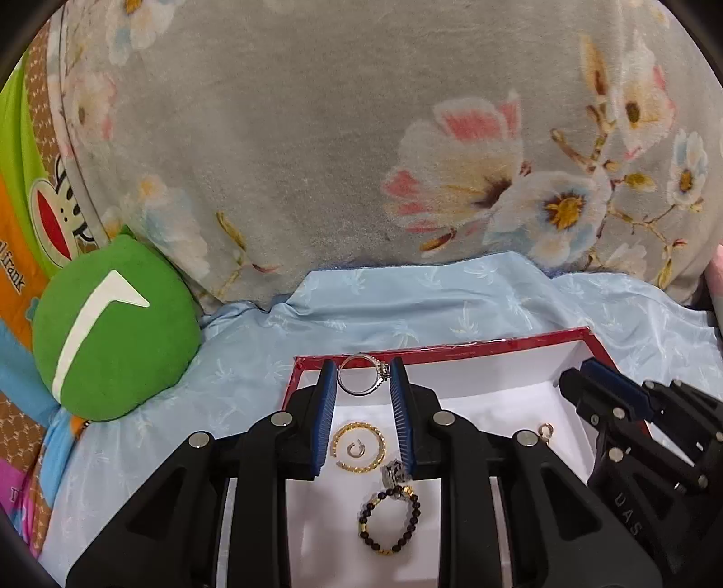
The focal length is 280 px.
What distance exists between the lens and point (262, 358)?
357mm

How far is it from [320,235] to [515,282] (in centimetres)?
28.2

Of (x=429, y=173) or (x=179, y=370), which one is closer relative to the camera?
(x=429, y=173)

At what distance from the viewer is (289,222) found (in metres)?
0.355

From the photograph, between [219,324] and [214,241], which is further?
[219,324]

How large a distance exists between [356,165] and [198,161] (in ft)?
0.660

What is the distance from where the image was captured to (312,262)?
1.330 feet

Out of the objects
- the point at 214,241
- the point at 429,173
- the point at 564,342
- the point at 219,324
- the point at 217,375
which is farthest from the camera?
the point at 219,324

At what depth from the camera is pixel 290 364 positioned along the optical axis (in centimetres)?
34.8

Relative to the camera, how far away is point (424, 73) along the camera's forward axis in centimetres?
20.8

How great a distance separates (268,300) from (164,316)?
18.3 centimetres

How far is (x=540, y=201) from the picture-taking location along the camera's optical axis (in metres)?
0.303

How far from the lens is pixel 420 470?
0.214 feet

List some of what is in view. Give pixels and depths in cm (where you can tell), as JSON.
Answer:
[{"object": "grey floral blanket", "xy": [339, 136], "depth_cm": 27.0}, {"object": "red-rimmed white box", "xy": [452, 348], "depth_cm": 25.0}, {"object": "small gold hoop", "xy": [546, 430]}, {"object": "silver ring", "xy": [362, 374]}, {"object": "dark bead bracelet", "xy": [390, 520]}, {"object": "green round plush cushion", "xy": [113, 330]}]

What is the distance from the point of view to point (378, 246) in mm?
386

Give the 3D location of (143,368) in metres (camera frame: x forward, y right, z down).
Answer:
(0.319, -0.334, 0.115)

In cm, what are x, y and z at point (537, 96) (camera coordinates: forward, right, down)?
(20.2, 19.3, -21.7)

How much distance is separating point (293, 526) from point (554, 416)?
0.301m
